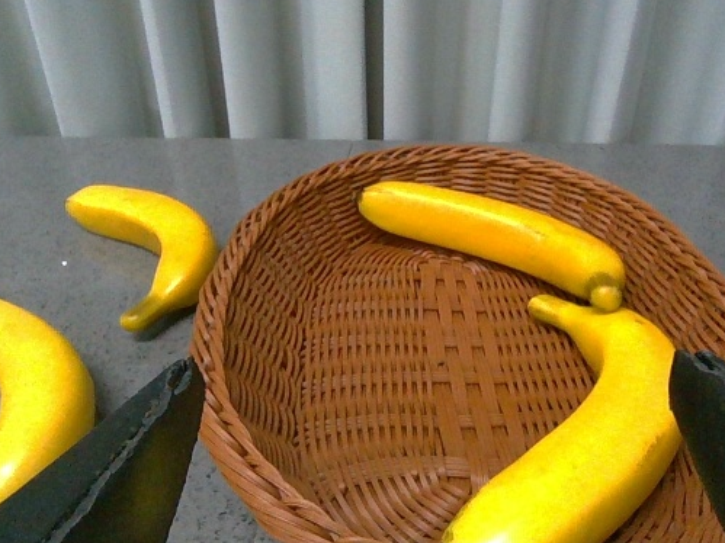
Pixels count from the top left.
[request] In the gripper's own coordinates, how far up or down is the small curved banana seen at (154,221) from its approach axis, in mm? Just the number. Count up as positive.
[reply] -120
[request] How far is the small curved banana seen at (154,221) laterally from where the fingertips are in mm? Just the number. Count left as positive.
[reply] 160
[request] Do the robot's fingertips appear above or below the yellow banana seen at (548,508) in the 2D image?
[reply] above
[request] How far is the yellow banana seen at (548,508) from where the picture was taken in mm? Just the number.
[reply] 194
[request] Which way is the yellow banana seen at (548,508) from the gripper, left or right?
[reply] right
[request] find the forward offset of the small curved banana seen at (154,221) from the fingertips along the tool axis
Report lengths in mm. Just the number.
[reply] 277
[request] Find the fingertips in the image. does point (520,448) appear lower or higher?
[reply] lower
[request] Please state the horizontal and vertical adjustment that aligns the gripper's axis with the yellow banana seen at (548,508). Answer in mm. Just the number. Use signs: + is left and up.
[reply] -51, -106
